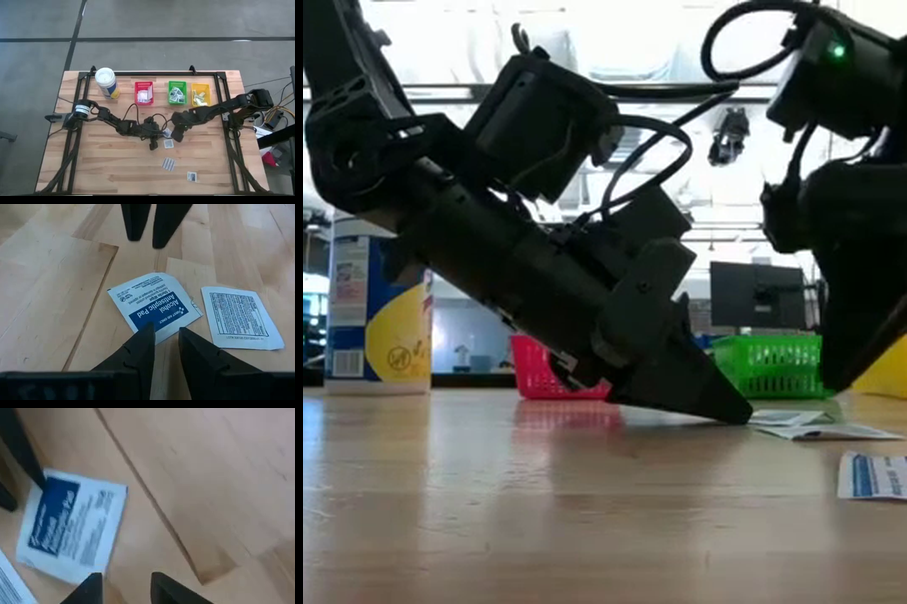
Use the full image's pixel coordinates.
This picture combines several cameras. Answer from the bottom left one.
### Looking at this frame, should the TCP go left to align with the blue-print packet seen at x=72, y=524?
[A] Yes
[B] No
[A] Yes

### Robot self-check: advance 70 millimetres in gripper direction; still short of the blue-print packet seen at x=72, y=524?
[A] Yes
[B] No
[B] No

